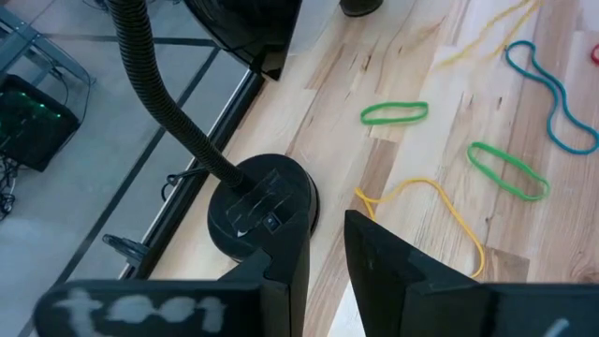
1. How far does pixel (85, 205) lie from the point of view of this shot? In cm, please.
178.0
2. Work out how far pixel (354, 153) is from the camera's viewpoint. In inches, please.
13.7
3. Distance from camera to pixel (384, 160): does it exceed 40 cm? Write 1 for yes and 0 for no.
0
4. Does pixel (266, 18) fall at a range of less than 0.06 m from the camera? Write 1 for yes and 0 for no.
0
